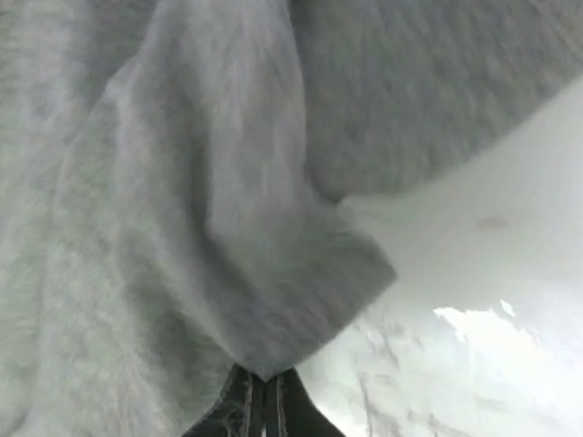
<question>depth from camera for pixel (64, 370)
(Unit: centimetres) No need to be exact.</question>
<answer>about 18 cm</answer>
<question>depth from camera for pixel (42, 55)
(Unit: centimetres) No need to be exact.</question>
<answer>about 16 cm</answer>
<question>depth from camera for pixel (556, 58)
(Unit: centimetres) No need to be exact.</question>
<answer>about 12 cm</answer>
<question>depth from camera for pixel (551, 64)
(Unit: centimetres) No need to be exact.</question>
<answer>about 12 cm</answer>
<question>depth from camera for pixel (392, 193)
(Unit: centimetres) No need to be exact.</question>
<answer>about 14 cm</answer>
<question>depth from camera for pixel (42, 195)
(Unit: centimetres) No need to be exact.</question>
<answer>about 17 cm</answer>
